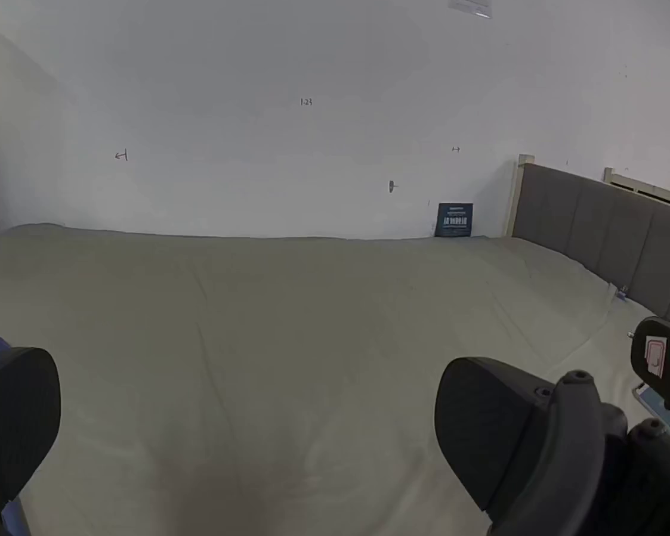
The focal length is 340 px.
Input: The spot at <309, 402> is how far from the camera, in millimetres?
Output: 494 millimetres.
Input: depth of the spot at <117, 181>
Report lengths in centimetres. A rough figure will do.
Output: It's about 98 centimetres away.
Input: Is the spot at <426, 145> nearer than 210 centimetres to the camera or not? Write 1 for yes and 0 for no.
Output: 1
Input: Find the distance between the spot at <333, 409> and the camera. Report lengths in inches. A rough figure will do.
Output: It's roughly 19 inches from the lens.
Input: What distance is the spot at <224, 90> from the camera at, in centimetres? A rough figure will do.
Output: It's roughly 95 centimetres from the lens.
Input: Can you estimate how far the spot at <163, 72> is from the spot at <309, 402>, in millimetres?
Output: approx 1051 millimetres
